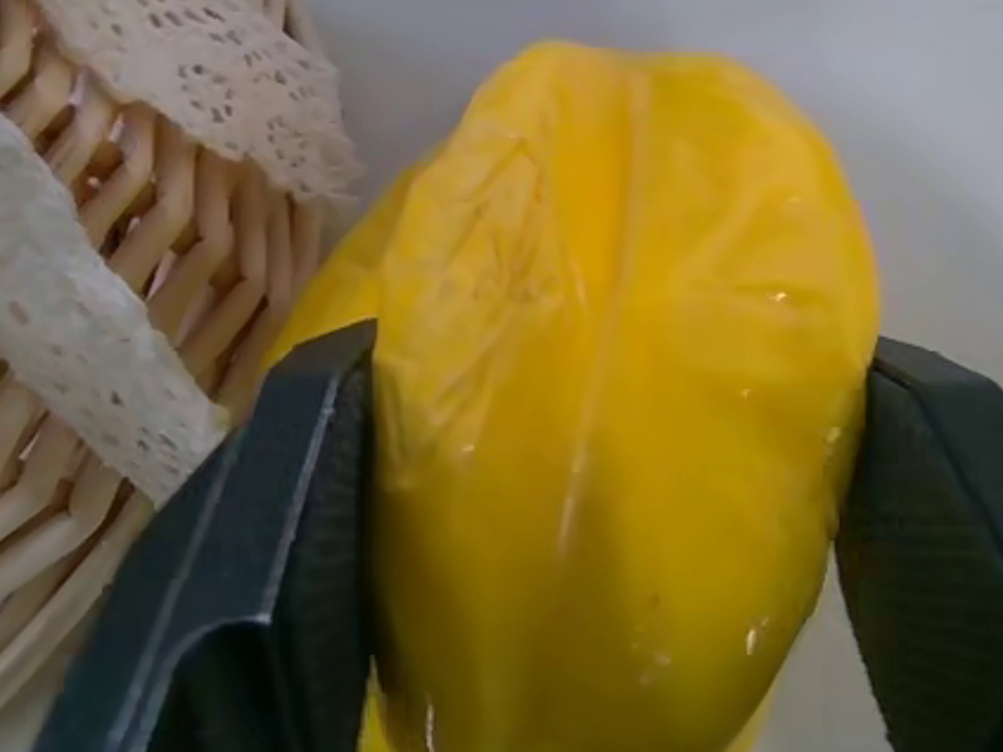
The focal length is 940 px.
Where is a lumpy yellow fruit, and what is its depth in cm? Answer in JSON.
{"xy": [617, 288], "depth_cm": 7.8}
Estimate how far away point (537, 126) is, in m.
0.089
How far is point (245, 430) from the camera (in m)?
0.069
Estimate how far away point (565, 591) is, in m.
0.069
